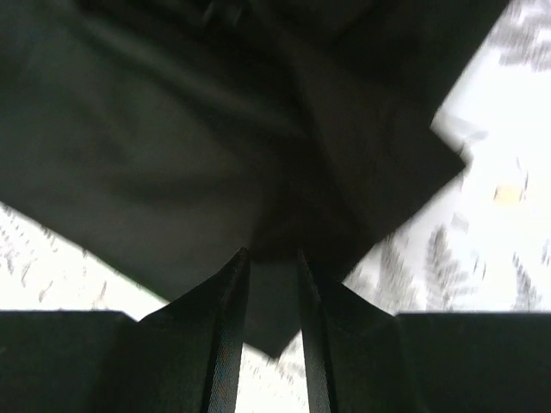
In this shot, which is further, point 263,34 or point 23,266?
point 23,266

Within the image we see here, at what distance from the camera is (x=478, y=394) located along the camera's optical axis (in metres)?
0.029

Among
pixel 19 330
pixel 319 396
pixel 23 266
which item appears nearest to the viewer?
pixel 19 330

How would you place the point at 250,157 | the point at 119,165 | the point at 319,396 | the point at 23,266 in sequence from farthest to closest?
the point at 23,266 > the point at 119,165 > the point at 250,157 > the point at 319,396

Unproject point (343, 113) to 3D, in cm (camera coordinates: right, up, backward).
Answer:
(2.3, 3.4, -11.8)

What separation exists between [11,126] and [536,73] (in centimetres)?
23.4

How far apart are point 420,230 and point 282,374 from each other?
0.134m

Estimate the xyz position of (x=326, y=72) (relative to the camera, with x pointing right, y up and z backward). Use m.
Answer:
(0.017, 0.047, -0.115)

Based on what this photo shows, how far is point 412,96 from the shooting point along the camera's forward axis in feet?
0.373

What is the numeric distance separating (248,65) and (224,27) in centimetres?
1.6

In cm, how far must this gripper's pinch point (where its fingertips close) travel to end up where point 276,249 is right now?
0.8

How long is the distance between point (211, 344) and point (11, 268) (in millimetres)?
304

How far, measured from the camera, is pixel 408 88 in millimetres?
113

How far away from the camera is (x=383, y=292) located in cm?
15.9

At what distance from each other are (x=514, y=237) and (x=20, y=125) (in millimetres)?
237

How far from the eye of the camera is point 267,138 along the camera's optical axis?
133 millimetres

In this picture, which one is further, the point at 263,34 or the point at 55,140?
the point at 55,140

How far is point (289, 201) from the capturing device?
0.144 m

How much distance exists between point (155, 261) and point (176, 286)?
0.019m

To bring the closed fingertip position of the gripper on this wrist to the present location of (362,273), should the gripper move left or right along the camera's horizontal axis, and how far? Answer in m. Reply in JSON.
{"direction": "right", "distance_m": 0.042}

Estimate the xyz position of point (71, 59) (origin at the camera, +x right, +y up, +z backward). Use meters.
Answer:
(-0.089, 0.066, -0.146)

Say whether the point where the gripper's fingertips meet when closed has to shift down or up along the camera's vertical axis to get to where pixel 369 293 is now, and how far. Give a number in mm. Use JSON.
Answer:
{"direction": "down", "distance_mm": 21}

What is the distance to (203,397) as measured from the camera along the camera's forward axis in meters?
0.067

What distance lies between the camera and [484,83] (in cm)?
10.9

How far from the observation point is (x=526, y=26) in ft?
0.327

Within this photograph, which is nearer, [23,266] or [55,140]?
[55,140]

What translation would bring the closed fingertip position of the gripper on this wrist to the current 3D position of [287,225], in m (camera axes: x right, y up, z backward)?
(0.006, 0.012, 0.000)
